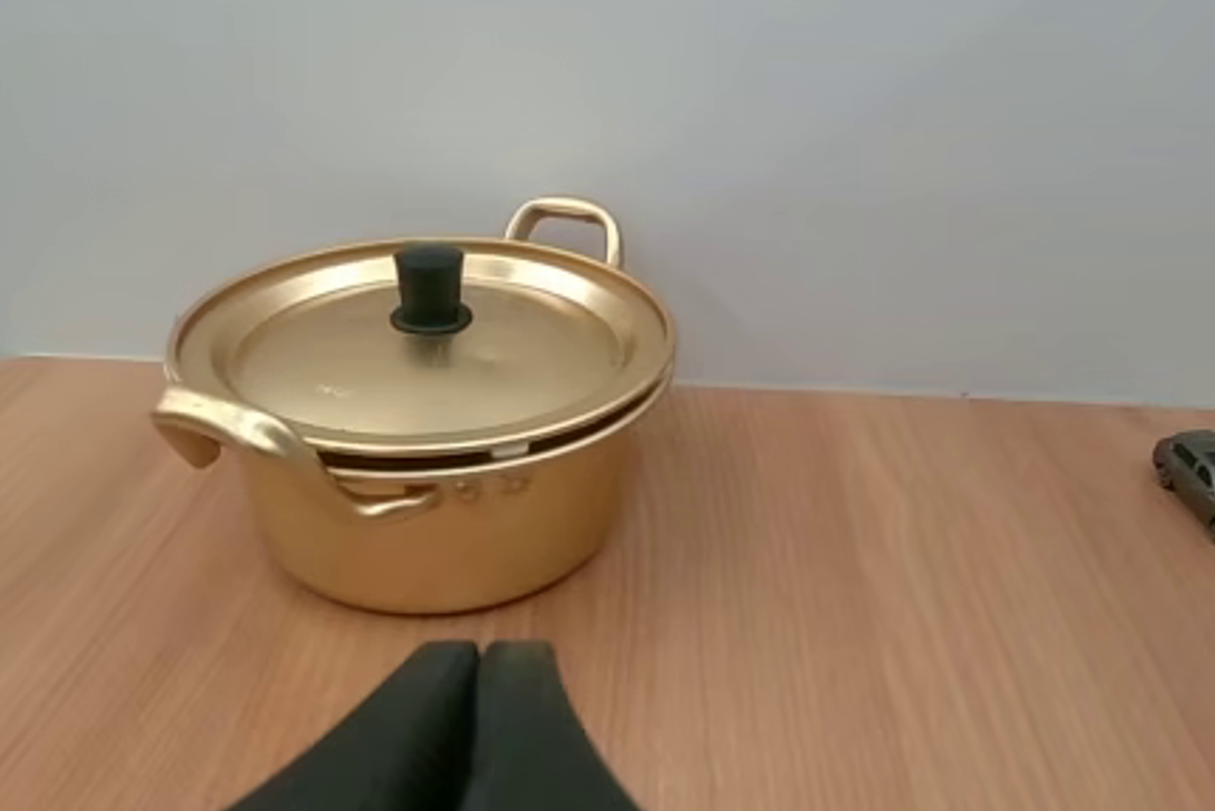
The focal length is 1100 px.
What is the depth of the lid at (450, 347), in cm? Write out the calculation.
Actual size ~ 16.4 cm
Edge pixels: (170, 357), (673, 340)
Size in the image = sqrt((673 - 170)**2 + (357 - 340)**2) = 503 px
Distance from the camera = focal length * actual size / size in the image = 1100 * 16.4 / 503 = 35.9 cm
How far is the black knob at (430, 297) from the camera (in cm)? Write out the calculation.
Actual size ~ 3.0 cm
Edge pixels: (430, 244), (430, 334)
Size in the image = 334 - 244 = 90 px
Distance from the camera = focal length * actual size / size in the image = 1100 * 3.0 / 90 = 36.7 cm
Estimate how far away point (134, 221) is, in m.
0.491
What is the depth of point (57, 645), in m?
0.344
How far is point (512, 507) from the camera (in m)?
0.337
